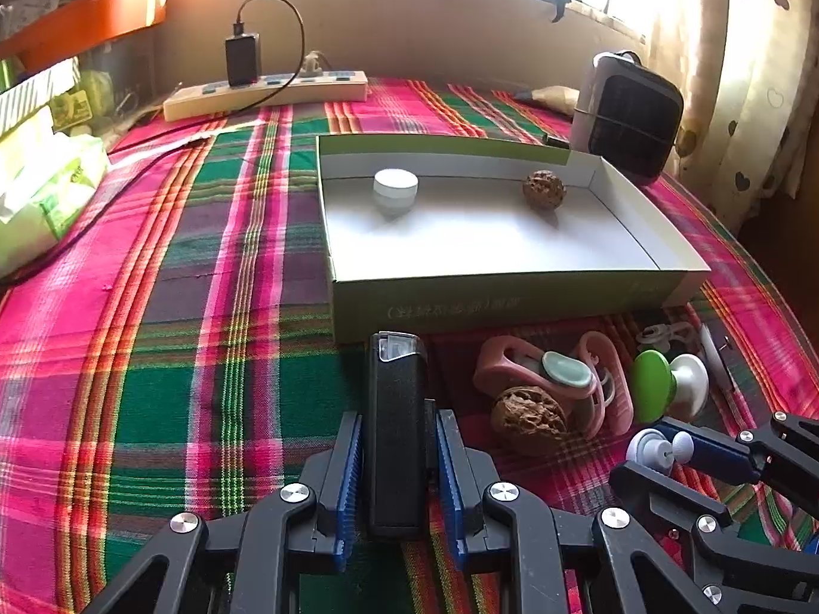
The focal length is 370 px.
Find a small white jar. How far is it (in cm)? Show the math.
Position in the image: (394, 187)
Endpoints: (373, 191), (416, 191)
Size in the image = 416 - 373 = 43 px
Physical size ≈ 2.5 cm
Depth = focal length × physical size / size in the image = 370 × 2.5 / 43 = 21.5 cm
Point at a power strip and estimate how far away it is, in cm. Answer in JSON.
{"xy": [335, 85], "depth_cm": 35.2}
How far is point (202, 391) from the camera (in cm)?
13.4
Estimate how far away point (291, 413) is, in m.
0.134
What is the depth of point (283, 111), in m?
0.341
